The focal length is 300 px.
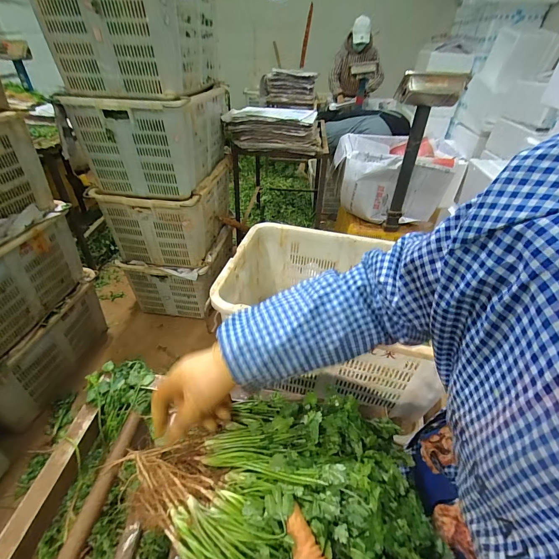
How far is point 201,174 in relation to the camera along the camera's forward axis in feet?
4.56

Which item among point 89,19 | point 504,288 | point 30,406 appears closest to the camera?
point 504,288

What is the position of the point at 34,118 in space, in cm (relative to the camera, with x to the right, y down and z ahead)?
(-141.8, -93.0, 174.0)

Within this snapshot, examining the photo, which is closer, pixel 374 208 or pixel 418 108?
pixel 418 108

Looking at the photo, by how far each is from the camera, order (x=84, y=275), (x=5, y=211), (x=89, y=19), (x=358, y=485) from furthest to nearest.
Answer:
(x=84, y=275) → (x=5, y=211) → (x=89, y=19) → (x=358, y=485)

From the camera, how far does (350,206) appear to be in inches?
66.54

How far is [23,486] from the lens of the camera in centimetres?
104.9

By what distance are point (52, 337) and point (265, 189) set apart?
1927mm

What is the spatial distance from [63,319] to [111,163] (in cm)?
67.3

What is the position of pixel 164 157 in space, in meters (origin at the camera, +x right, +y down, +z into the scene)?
(-0.434, -0.461, 1.135)

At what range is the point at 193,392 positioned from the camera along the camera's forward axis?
348mm

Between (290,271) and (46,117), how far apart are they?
1.81 m

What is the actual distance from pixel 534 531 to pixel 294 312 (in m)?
0.25

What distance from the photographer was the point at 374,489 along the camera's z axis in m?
0.32

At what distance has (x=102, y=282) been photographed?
1.90 m

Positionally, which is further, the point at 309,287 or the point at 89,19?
the point at 89,19

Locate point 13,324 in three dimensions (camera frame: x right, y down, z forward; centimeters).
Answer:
(-93.6, 15.9, 105.7)

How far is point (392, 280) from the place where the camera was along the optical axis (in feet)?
1.07

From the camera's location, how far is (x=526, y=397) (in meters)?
0.17

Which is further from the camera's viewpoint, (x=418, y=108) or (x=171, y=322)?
(x=171, y=322)

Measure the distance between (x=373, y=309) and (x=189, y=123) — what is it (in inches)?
42.45

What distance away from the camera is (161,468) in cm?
35.8

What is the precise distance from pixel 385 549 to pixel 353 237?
872 millimetres
